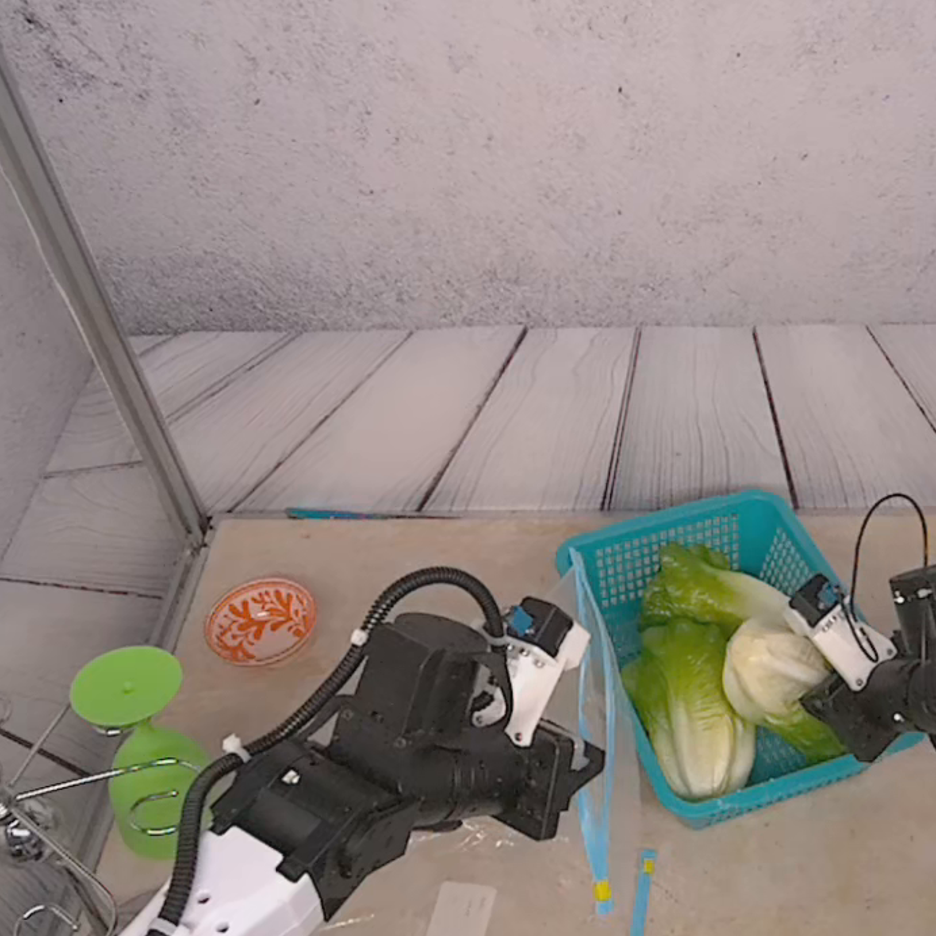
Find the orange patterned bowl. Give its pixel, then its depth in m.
(256, 621), 1.100 m
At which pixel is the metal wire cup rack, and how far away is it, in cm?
(6, 798), 64.7 cm
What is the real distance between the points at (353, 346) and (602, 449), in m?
0.301
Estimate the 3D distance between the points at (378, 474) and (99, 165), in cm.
42.4
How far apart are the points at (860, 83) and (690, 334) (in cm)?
29.5
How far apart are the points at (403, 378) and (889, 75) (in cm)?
57.4
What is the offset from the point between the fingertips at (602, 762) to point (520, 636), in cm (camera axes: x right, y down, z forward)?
-5.2, -9.5, -8.3
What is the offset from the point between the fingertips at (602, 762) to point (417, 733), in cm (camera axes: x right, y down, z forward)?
-10.2, -4.4, -16.8
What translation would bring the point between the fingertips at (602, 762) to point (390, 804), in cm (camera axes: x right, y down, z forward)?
-11.0, -1.1, -19.8
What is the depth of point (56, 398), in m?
1.004
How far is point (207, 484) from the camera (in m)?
1.239
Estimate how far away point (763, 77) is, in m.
0.892
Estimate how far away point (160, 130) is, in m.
0.919
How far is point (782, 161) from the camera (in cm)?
94.9
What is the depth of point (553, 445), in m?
1.200
